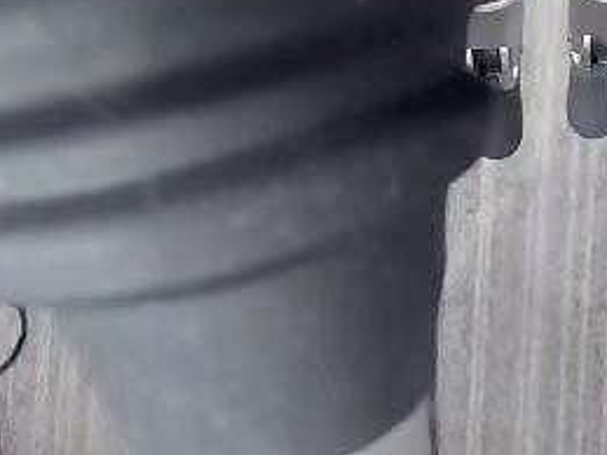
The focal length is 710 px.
1. Using depth, how far is pixel 523,343 from pixel 483,139?
53.0 centimetres
2. Could you work out the distance between pixel 369,71 and pixel 439,212?
1.6 centimetres
3. What's farther from the viewpoint: pixel 523,343 or pixel 483,139?
pixel 523,343
